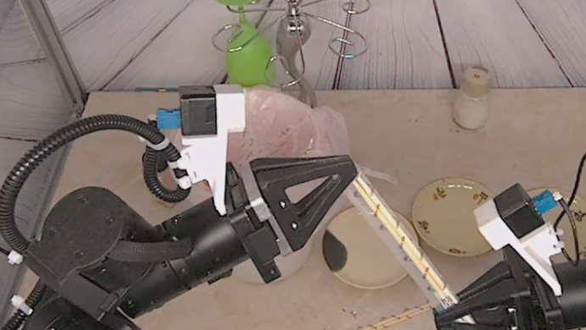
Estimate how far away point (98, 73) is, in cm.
124.7
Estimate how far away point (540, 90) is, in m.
1.26
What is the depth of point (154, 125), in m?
0.46
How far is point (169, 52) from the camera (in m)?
1.19
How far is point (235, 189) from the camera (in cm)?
47.4
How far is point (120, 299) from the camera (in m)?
0.44
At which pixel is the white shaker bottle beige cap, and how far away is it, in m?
(471, 108), 1.166 m
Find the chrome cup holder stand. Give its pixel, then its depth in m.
(296, 15), 0.924 m
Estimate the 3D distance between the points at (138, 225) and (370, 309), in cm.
58.2
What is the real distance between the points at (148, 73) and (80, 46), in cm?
12.9
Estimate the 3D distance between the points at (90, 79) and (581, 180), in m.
1.03
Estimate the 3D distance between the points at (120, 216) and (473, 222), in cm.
27.3
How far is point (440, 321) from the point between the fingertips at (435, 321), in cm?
0.7
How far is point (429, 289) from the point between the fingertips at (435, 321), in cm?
3.3
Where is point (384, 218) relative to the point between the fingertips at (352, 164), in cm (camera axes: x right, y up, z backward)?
2.7, -4.5, -1.6
